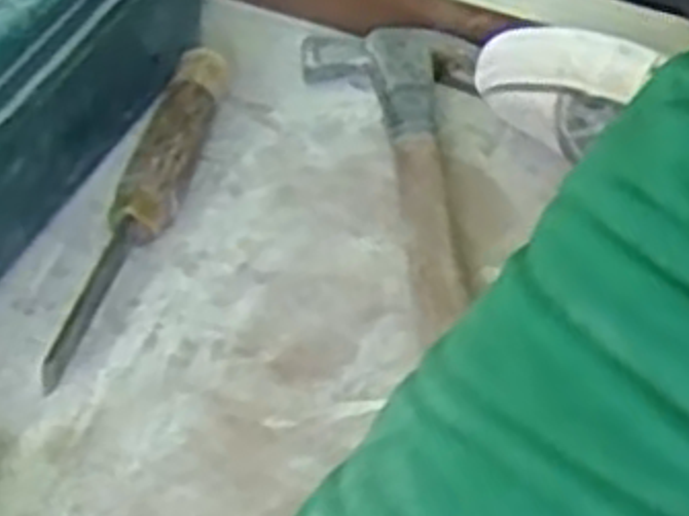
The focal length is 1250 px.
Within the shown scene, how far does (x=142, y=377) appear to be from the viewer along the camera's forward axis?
1.742 feet

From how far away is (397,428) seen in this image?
30.1 centimetres

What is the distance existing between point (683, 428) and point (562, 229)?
54 millimetres

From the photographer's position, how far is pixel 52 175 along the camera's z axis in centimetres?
56.8

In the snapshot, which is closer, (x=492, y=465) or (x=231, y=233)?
(x=492, y=465)

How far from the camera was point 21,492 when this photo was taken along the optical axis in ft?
1.608

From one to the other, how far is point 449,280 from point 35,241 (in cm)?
19.0

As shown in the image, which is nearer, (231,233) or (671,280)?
(671,280)

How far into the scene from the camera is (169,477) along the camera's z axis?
1.634 feet

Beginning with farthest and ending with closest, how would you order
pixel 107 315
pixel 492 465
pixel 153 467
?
pixel 107 315, pixel 153 467, pixel 492 465

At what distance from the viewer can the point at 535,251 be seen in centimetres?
30.5

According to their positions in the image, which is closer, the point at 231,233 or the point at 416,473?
the point at 416,473

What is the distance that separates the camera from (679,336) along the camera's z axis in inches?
11.01

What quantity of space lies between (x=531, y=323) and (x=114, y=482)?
0.257m

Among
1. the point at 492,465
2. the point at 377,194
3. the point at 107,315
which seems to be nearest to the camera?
the point at 492,465

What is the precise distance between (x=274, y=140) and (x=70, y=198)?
0.361ft

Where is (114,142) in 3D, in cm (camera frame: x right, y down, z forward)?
(-11.4, -5.7, 61.7)

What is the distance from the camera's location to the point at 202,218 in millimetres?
597

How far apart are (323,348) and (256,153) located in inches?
5.02

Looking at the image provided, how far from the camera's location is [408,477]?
0.291 meters

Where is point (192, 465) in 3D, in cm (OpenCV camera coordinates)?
(-6.2, 8.5, 50.3)

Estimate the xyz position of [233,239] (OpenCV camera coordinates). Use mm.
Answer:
(-52, -9, 586)

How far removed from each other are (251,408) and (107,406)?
2.40 inches
